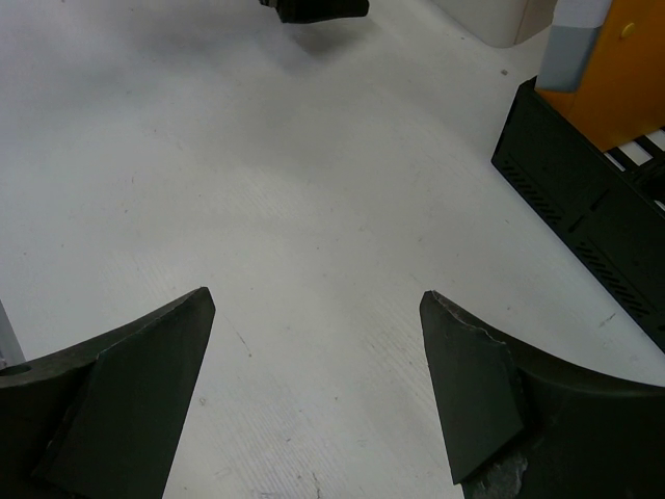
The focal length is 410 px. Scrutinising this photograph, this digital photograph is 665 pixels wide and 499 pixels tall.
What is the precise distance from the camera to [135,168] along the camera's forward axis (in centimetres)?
38.7

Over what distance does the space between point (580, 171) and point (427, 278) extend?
0.401ft

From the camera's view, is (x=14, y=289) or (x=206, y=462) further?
(x=14, y=289)

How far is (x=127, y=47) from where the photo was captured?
0.450m

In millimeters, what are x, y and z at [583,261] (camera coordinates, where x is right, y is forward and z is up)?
(181, 292, -4)

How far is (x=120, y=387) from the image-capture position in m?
0.086

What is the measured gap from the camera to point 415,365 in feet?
0.944

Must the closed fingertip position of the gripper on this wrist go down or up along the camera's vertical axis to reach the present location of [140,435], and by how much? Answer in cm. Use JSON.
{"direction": "down", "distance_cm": 2.6}

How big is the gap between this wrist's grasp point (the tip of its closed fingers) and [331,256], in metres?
0.178

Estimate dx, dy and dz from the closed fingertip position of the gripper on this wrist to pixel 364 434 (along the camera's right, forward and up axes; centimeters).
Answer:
(2.8, 12.7, -10.5)

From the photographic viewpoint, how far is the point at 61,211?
382 millimetres

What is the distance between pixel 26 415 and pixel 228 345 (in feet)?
0.849

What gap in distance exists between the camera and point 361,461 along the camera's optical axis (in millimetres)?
271

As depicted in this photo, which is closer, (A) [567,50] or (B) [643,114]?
(A) [567,50]

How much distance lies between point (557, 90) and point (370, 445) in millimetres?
256

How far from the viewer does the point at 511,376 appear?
0.076 m

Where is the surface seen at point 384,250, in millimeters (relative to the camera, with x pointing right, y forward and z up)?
(41, 322, 5)

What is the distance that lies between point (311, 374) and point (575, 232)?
8.38 inches

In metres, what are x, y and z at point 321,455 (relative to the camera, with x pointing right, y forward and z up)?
(-0.008, 0.276, -0.136)

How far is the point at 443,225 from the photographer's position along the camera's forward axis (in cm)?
32.2

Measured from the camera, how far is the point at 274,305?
319 mm

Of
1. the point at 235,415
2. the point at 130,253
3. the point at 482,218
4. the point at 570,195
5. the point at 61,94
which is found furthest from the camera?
the point at 61,94

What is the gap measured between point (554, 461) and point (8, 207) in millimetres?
488

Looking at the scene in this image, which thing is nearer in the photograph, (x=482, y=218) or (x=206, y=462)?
(x=206, y=462)

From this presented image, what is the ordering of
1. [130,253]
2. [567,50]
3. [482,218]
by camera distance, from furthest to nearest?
[130,253] > [482,218] > [567,50]

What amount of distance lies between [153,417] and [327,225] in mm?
247

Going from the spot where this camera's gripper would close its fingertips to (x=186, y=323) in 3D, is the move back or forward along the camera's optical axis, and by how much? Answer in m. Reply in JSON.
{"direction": "back", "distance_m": 0.026}
